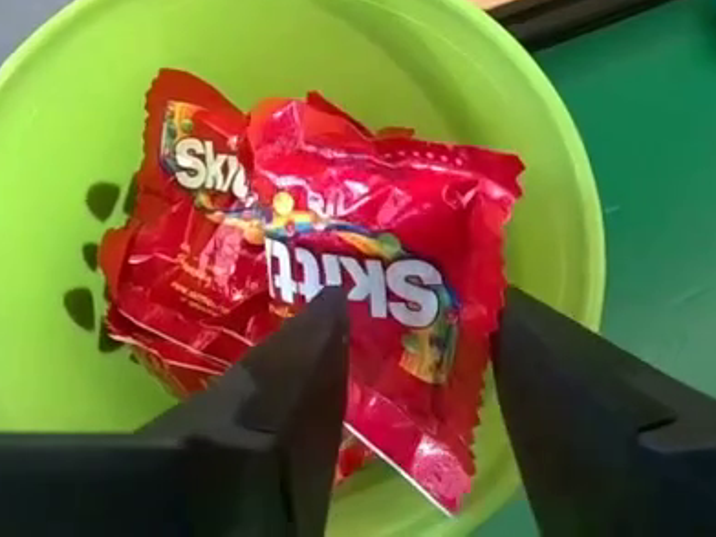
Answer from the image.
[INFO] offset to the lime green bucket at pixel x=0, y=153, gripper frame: 10 centimeters to the left / 2 centimeters up / 4 centimeters forward.
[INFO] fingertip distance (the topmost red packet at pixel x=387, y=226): 2 centimeters.
